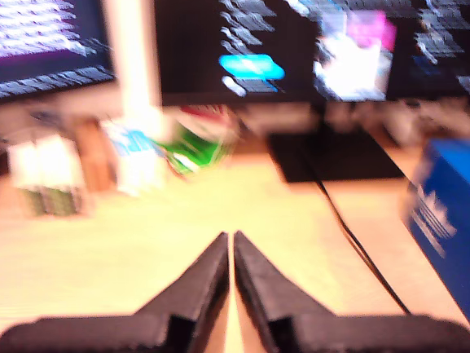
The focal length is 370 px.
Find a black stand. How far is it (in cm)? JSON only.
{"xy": [338, 156], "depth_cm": 61.1}
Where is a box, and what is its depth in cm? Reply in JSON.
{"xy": [439, 222], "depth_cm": 40.9}
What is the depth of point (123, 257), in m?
0.427
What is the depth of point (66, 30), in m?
0.473
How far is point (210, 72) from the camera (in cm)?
48.2
